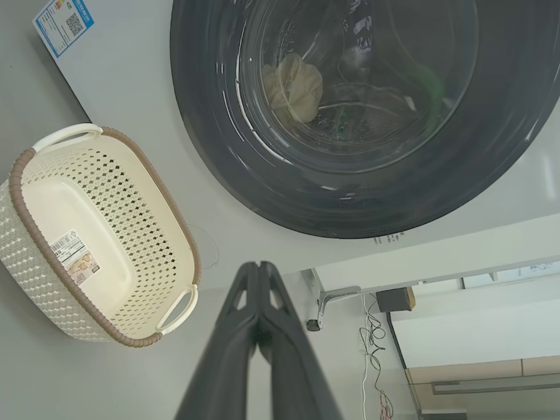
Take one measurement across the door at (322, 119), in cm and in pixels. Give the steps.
Physical size ≈ 45.0 cm
Edges: (182, 119), (546, 119)
Size in pixels = 546 − 182 = 364 px
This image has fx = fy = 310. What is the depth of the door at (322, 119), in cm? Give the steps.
Distance = focal length × physical size / size in pixels = 310 × 45.0 / 364 = 38.3 cm
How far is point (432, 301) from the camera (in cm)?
332.2
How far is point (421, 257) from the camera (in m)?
1.19
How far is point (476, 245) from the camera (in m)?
1.12
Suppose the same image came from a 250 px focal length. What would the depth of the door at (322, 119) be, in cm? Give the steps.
Distance = focal length × physical size / size in pixels = 250 × 45.0 / 364 = 30.9 cm
